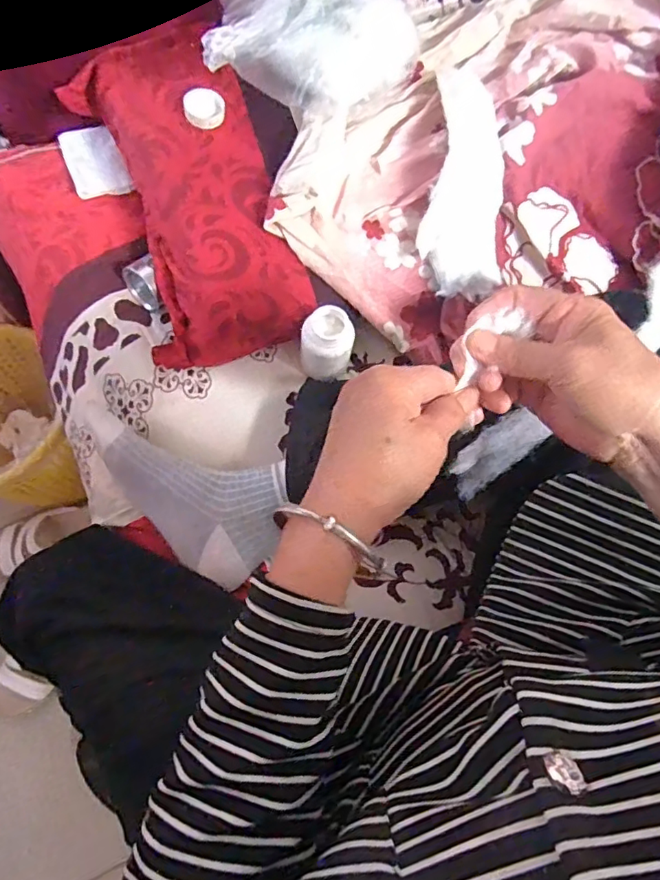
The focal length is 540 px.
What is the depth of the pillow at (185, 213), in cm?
58.2
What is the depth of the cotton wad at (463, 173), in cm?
55.4
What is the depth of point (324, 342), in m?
0.535
